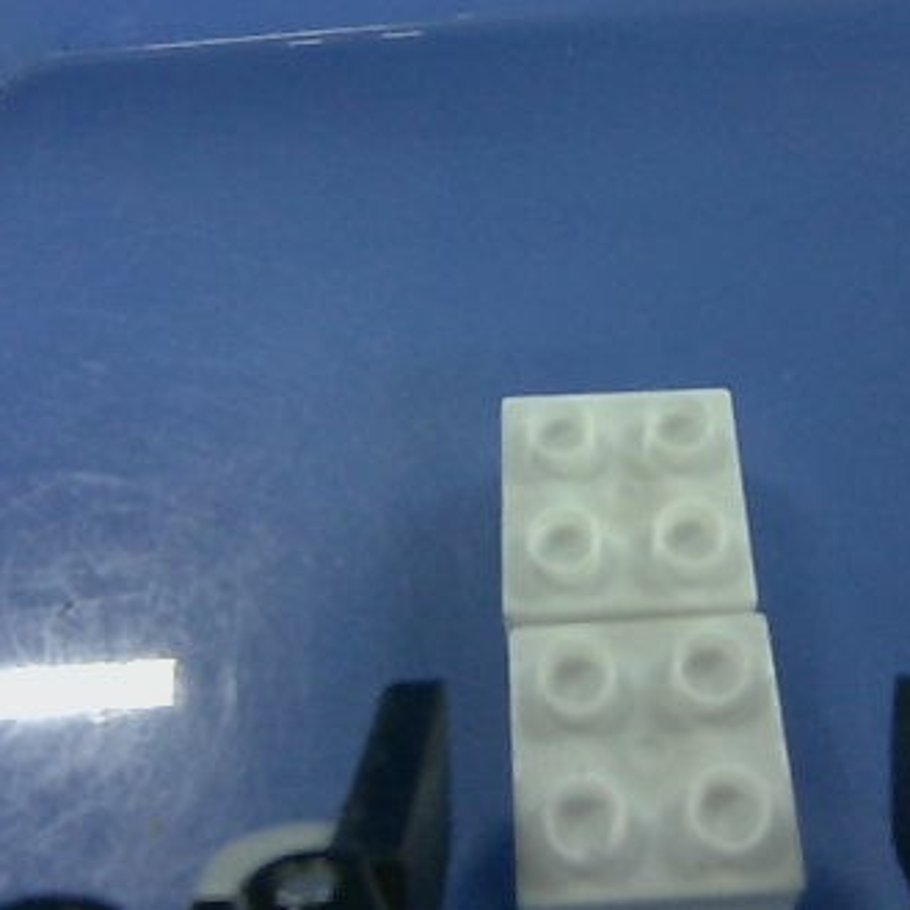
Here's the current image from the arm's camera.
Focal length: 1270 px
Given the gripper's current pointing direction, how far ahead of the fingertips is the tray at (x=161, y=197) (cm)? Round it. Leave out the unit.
7
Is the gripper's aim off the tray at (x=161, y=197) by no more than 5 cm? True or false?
false
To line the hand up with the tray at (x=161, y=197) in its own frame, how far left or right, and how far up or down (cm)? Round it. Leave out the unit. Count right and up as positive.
[-9, 7]
